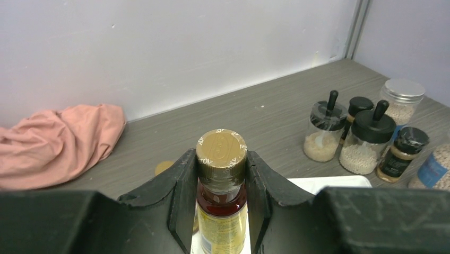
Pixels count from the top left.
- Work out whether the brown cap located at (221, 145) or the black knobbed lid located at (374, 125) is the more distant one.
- For the brown cap located at (221, 145) versus the black knobbed lid located at (374, 125), the deeper object is the black knobbed lid.
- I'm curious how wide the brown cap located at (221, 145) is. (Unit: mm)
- From the image, the width of the brown cap located at (221, 145) is estimated at 24 millimetres.
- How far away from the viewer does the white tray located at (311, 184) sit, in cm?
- The depth of the white tray located at (311, 184) is 38.9 centimetres.
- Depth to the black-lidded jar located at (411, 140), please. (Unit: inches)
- The black-lidded jar located at (411, 140) appears at a camera distance of 13.7 inches.
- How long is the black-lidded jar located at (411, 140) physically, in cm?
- Taking its longest dimension, the black-lidded jar located at (411, 140) measures about 10.8 centimetres.
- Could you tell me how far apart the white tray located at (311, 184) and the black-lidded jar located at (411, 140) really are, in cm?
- Straight-line distance, the white tray located at (311, 184) to the black-lidded jar located at (411, 140): 16.4 centimetres.
